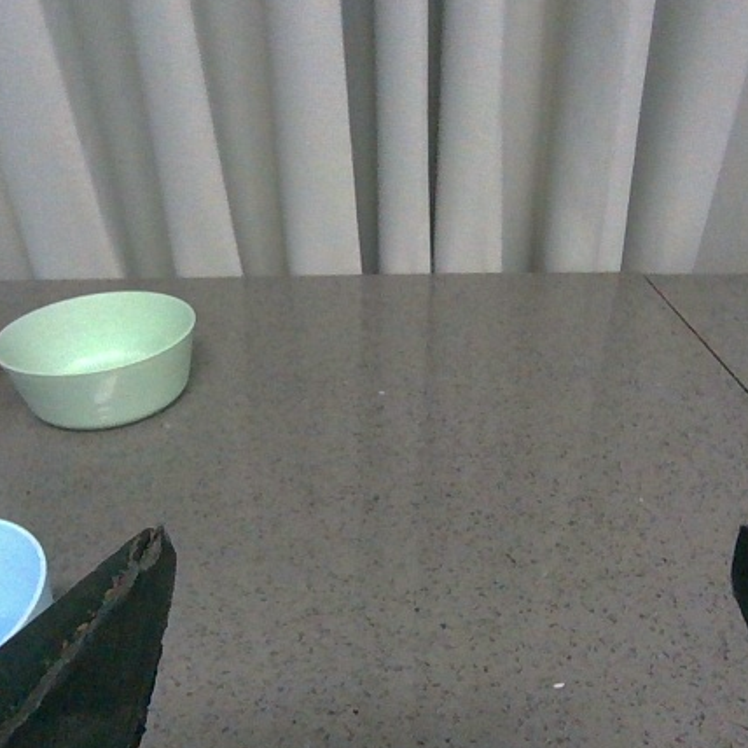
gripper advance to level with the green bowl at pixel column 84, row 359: 34.3 centimetres
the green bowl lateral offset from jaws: left 21.0 centimetres
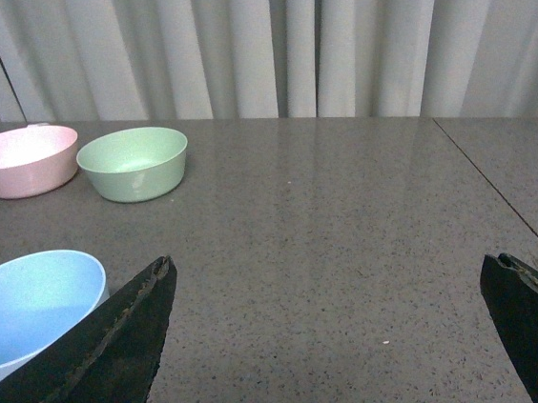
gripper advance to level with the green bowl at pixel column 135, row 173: 25.5 centimetres
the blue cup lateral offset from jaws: left 15.7 centimetres
